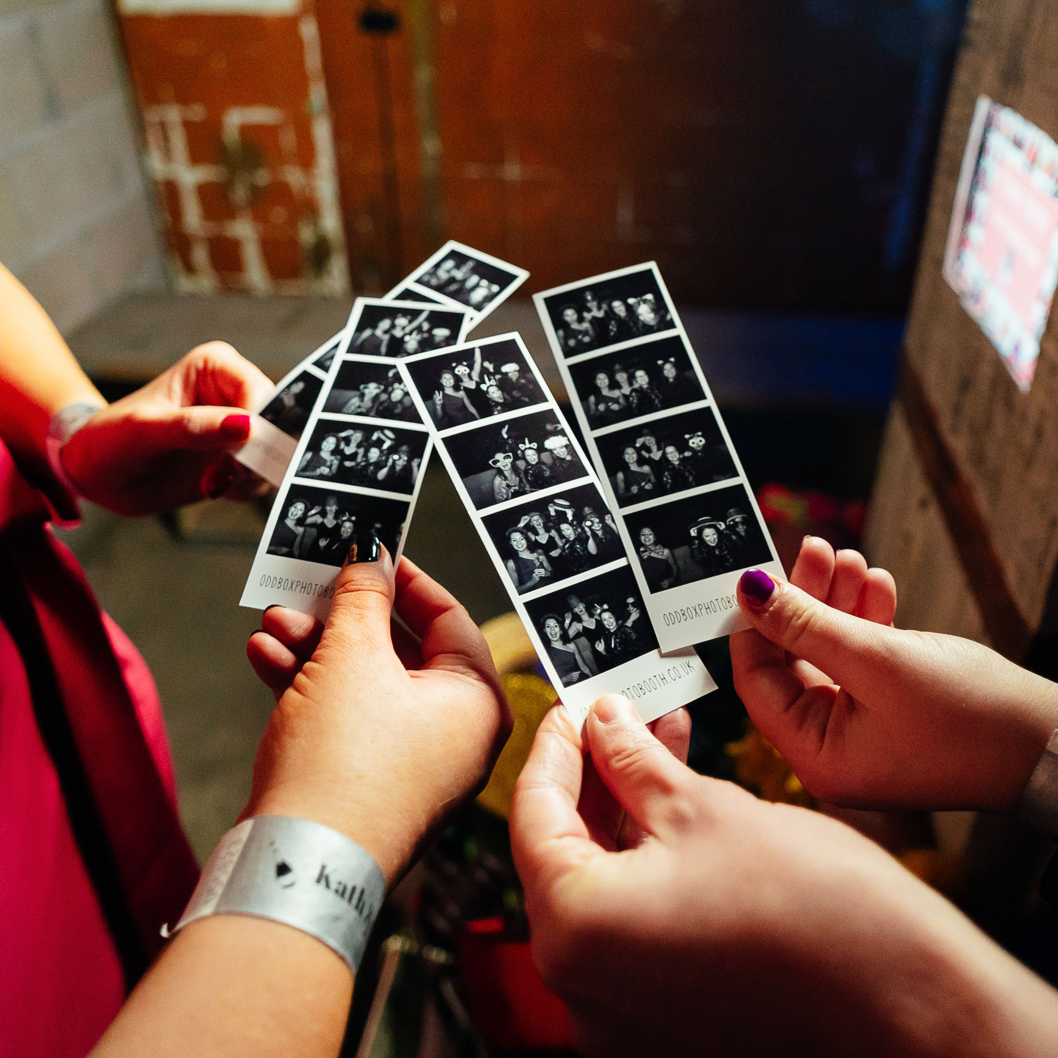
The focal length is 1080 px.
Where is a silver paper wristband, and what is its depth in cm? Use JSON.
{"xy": [293, 881], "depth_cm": 32.9}
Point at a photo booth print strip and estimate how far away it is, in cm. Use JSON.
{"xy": [594, 585], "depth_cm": 40.1}
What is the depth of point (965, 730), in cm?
38.6
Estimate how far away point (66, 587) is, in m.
0.469
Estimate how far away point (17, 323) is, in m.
0.520
